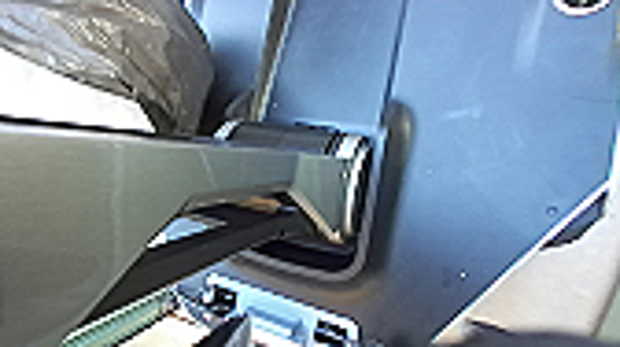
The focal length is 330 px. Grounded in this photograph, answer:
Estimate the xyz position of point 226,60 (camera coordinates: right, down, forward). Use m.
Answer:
(-0.121, -0.167, 0.493)

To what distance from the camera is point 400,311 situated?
0.384 metres

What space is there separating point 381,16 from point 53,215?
0.411m

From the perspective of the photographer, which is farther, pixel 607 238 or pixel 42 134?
pixel 607 238

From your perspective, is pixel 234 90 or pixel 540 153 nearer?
pixel 540 153

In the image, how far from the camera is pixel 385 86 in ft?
1.320

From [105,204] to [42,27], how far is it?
9.32 inches

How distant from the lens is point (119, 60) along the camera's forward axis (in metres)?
0.293

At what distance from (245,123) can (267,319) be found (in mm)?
263

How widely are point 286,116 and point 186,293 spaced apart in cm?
29.7

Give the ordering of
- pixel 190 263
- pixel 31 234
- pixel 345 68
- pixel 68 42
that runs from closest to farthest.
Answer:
pixel 31 234 < pixel 190 263 < pixel 68 42 < pixel 345 68

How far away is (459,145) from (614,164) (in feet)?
0.468

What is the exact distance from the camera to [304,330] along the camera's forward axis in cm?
42.6

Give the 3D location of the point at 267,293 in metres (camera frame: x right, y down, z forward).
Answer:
(-0.057, 0.164, 0.456)

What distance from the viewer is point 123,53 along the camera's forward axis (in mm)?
295

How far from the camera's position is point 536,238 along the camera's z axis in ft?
1.129

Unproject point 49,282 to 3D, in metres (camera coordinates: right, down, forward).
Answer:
(-0.088, 0.037, 0.113)

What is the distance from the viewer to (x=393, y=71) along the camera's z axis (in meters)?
0.402

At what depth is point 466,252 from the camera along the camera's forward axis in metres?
0.365

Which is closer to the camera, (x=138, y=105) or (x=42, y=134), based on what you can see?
(x=42, y=134)

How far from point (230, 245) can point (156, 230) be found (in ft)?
0.243

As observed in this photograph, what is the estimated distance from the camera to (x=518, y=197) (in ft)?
1.166

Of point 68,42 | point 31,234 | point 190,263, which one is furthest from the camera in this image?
point 68,42
